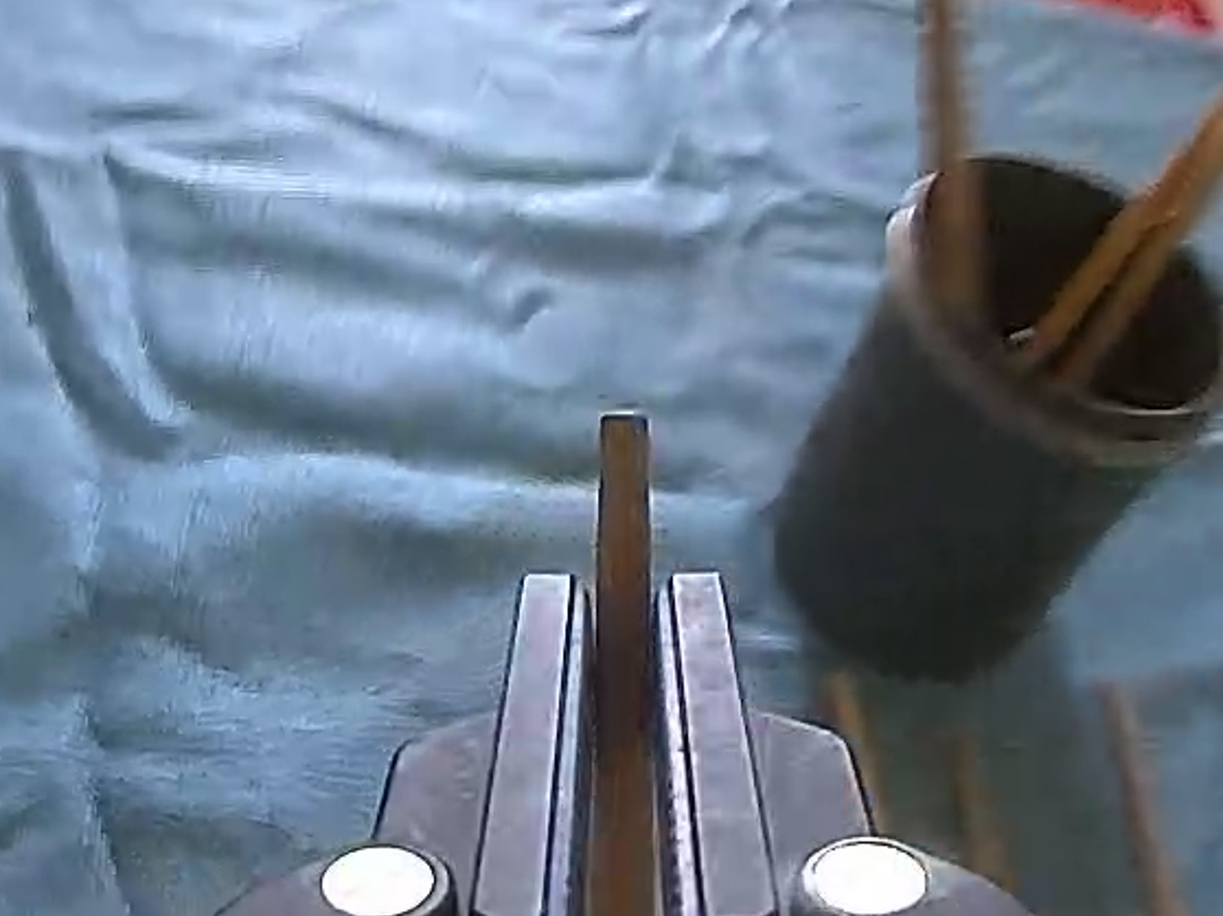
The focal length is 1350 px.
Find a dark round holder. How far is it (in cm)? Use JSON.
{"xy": [956, 483], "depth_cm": 27.1}
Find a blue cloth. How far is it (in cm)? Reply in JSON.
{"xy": [104, 432], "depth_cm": 30.9}
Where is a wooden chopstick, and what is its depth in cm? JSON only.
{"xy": [1090, 314], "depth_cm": 30.1}
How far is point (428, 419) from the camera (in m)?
0.337
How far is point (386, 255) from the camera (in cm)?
37.9
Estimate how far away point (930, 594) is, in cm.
29.2
